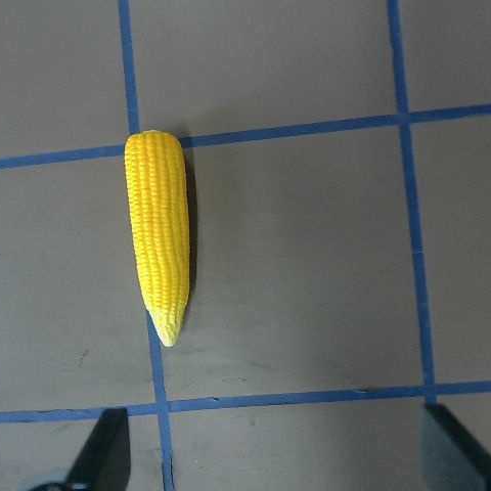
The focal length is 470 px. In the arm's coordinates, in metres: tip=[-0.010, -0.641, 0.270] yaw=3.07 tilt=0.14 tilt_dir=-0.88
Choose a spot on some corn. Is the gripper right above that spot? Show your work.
Corn: pixel (155, 181)
Going straight down, the gripper lands at: (275, 308)
Offset right in the image: about -0.096 m
Offset up in the image: about 0.109 m
Image right, in the arm's axes = (cos(yaw), sin(yaw)) = (cos(3.07), sin(3.07)) = (-0.997, 0.072)
Image up, in the arm's axes = (-sin(yaw), cos(yaw)) = (-0.072, -0.997)
Move = offset right * image right + offset up * image up = -0.096 * (-0.997, 0.072) + 0.109 * (-0.072, -0.997) = (0.088, -0.116) m
Goal = tip + move = (-0.010, -0.641) + (0.088, -0.116) = (0.078, -0.757) m
Distance to move = sqrt(0.088^2 + (-0.116)^2) = 0.146 m
Lined up (within 0.02 m)? 0.146 >= 0.02, so no
